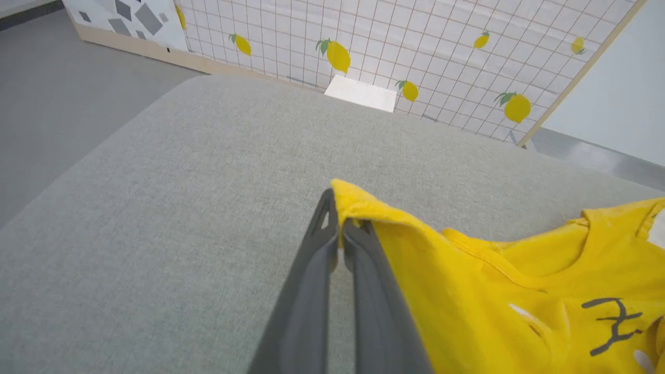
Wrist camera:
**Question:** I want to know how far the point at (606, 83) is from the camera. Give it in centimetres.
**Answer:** 80.5 centimetres

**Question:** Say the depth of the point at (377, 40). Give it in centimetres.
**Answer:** 74.7 centimetres

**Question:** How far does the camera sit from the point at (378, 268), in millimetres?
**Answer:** 69 millimetres

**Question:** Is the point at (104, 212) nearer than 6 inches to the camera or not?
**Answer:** No

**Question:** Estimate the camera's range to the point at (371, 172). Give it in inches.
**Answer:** 11.0 inches

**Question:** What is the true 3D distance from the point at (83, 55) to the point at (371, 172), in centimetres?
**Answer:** 134.2 centimetres

